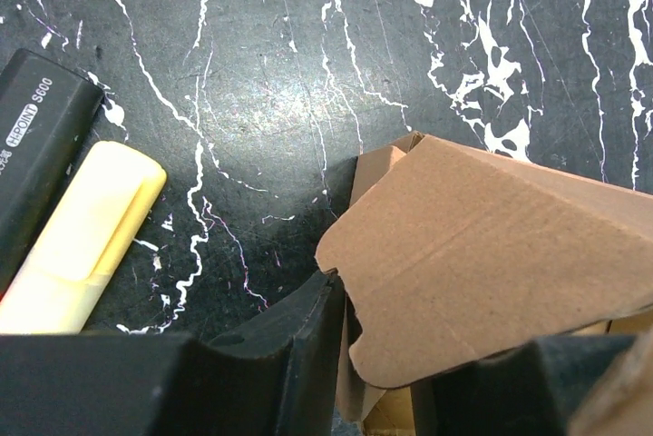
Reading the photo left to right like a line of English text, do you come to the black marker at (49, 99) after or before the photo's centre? Before.
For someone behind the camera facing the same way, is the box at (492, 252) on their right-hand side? Yes.
